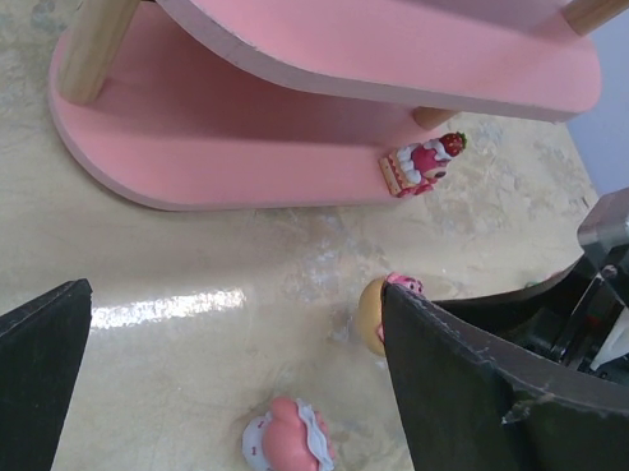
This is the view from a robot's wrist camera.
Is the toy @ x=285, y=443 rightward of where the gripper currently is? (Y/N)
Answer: Y
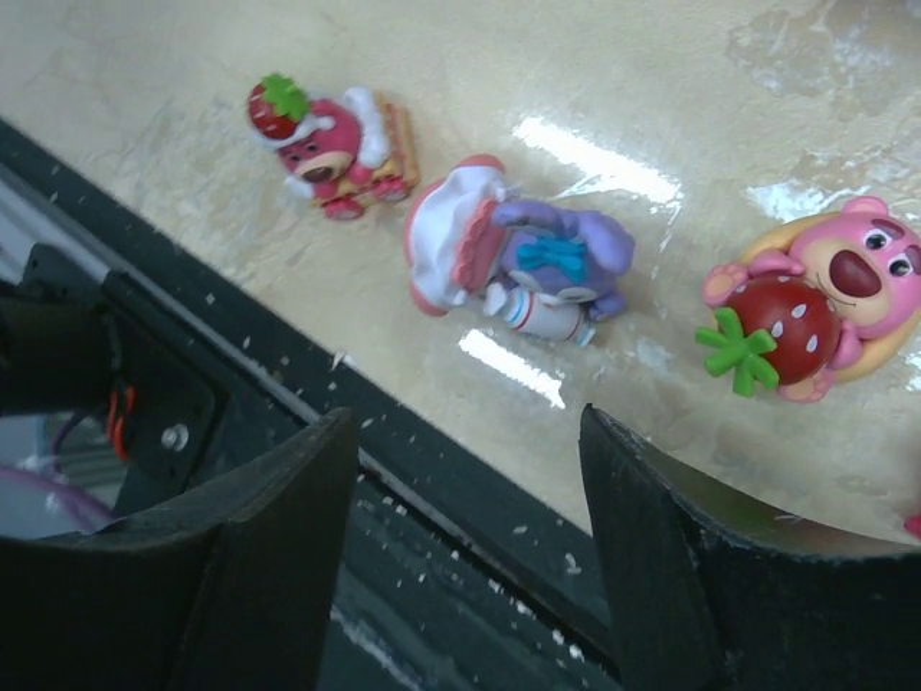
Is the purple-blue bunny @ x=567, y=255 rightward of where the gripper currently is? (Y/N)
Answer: Y
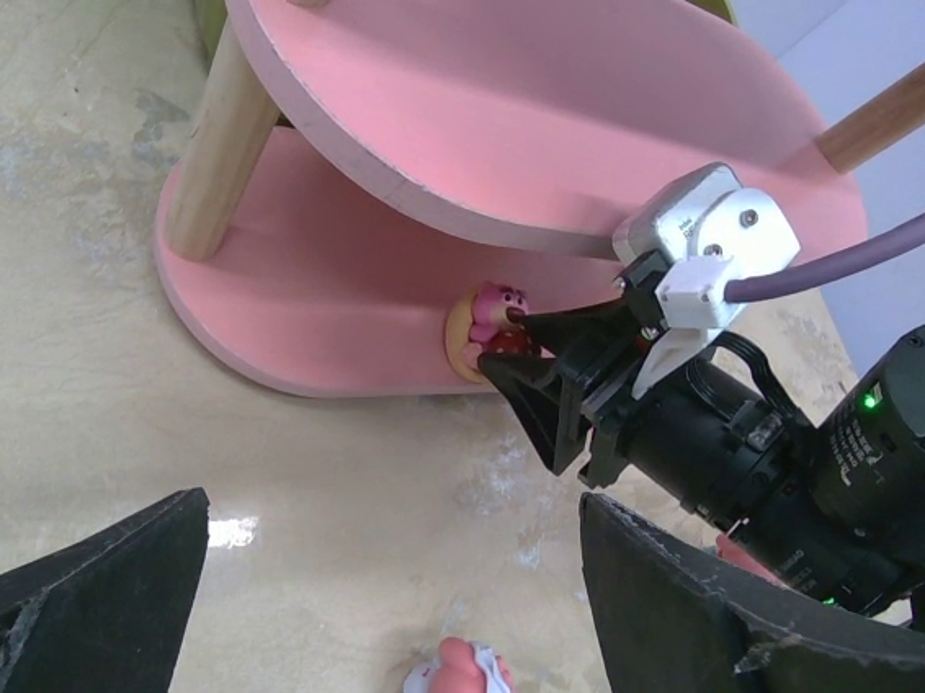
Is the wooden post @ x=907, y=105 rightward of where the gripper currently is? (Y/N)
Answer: Y
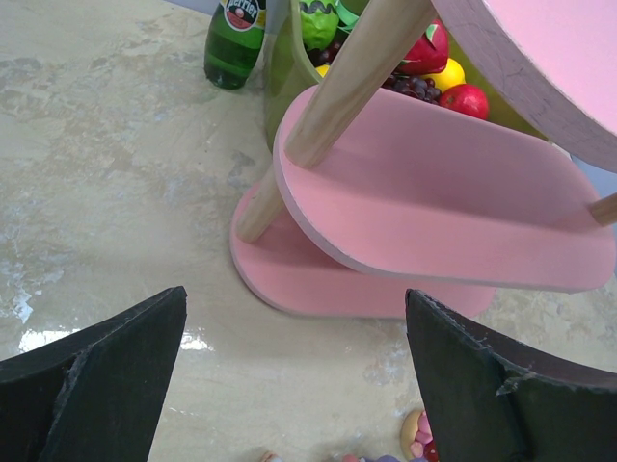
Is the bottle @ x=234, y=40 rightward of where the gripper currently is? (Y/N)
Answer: N
